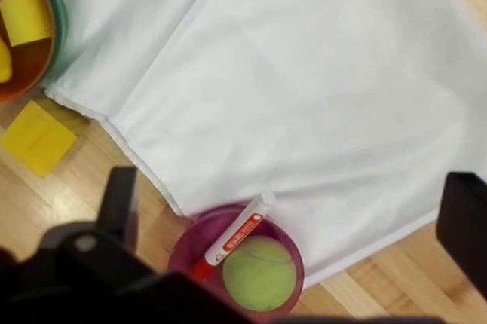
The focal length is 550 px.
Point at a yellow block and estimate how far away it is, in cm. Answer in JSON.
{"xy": [38, 139], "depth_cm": 46.8}
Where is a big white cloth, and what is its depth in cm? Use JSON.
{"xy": [311, 63], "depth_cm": 48.0}
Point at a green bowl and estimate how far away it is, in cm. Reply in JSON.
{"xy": [56, 3], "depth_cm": 43.9}
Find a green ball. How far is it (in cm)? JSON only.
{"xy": [258, 273], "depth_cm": 46.8}
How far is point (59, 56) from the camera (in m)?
0.468
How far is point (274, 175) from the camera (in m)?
0.508
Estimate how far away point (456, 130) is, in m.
0.487
